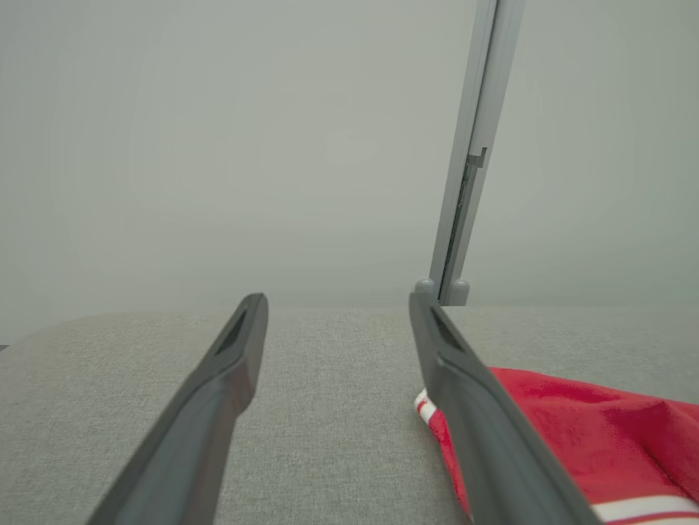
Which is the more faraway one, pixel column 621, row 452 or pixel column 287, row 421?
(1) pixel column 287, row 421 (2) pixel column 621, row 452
1

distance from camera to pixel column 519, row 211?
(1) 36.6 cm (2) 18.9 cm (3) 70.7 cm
3

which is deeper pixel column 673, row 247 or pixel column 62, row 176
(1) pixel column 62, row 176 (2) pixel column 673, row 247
2

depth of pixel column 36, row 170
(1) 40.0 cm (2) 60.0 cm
2

